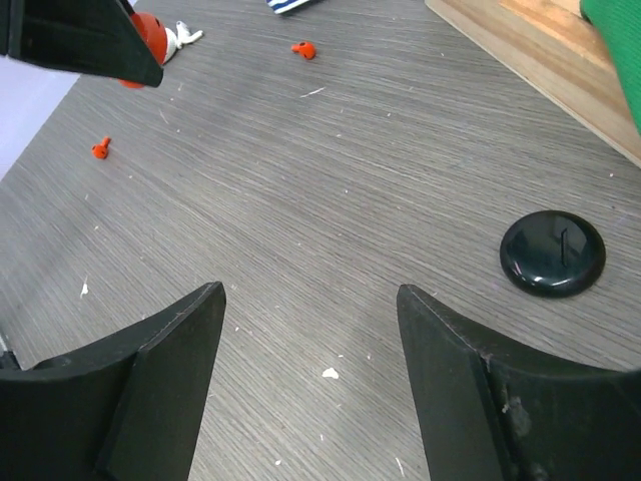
Work out which of the point at <163, 87> and the point at <359, 416> is closer to the camera. -> the point at <359, 416>
At what distance from the camera does the point at <112, 263> appear? -> 38.3 cm
Guess how far the point at <588, 43> is from the lens. -> 20.0 cm
Between the point at <158, 42> and the point at <106, 374>, which is nearer the lens? -> the point at <106, 374>
The point at <286, 357> — depth? -> 26.5 cm
What is the direct line distance between the point at <359, 416> and the point at <158, 42>? -> 26.2 cm
Work out how far the point at <163, 87> is from the point at <286, 357>. -> 36.5 cm
